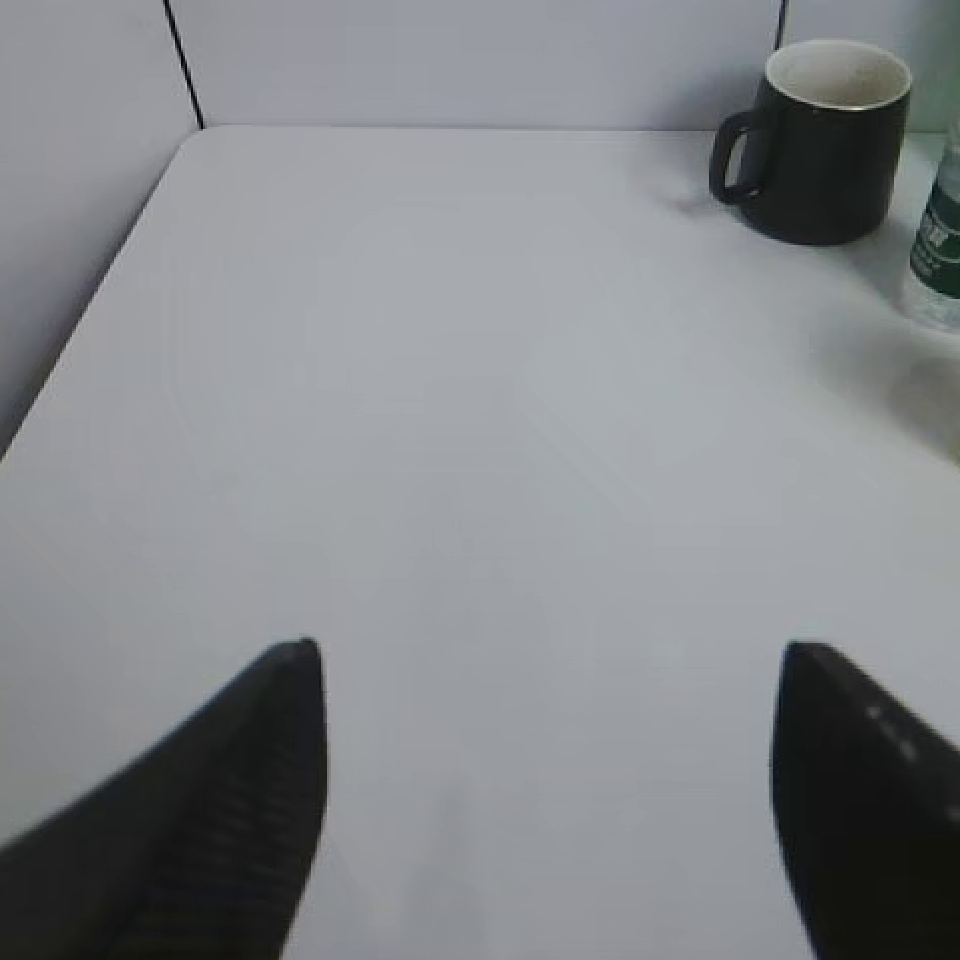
Prompt: How wide does the hand have to open to take the cup at (x=820, y=129)?
A: 99 mm
B: 168 mm
Response: A

Prompt: How far is the cup at (x=820, y=129) from where the picture was taken?
A: 1089 mm
B: 2206 mm
C: 4469 mm
D: 537 mm
Response: D

